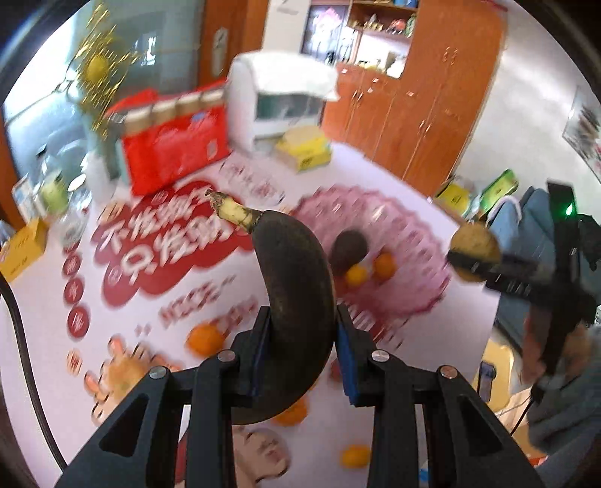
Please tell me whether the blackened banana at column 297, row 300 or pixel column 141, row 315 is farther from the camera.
pixel column 141, row 315
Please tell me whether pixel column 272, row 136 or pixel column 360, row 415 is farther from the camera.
pixel column 272, row 136
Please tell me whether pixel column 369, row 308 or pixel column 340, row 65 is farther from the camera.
pixel column 340, row 65
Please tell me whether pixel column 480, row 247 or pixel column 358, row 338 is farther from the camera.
pixel column 480, row 247
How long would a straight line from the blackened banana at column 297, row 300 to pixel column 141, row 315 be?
~282 mm
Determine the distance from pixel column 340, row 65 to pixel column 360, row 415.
~2428 mm
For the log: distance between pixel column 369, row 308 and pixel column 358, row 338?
~267 mm
